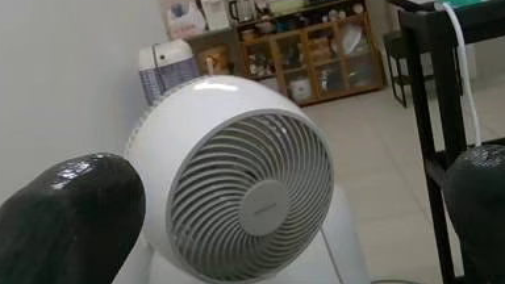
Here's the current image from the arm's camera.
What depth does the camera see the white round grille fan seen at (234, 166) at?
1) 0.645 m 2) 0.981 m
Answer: 1)
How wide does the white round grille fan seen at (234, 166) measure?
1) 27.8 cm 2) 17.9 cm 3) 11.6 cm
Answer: 1)
